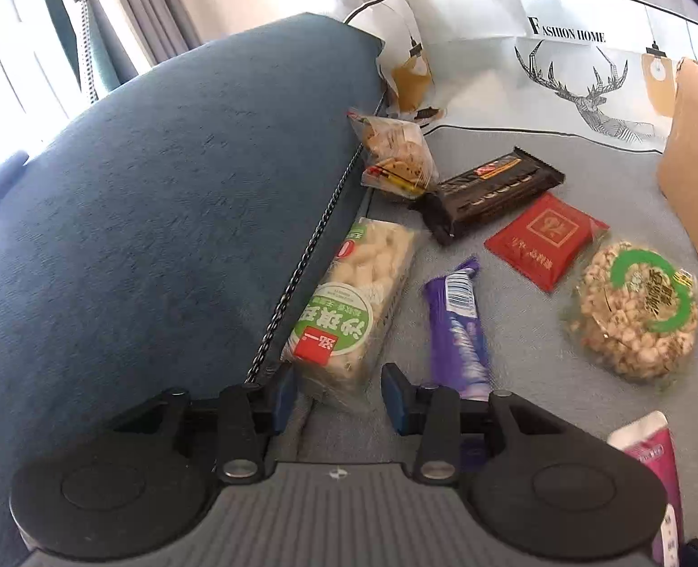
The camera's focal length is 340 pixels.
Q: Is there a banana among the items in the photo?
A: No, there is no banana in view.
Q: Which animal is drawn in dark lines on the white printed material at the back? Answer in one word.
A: Deer
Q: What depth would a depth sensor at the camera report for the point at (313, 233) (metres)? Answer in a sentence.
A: The camera is separated from the point at (313, 233) by 0.203 m.
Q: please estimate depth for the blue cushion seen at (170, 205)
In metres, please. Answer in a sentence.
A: In camera coordinates, the blue cushion seen at (170, 205) has a depth of 0.107 m.
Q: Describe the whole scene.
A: A black two-fingered gripper reaches over a grey fabric surface scattered with small packaged snacks. A large blue padded shape with dark piping fills the left side, and a white printed sheet lies at the back.
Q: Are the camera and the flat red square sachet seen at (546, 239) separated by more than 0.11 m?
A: yes
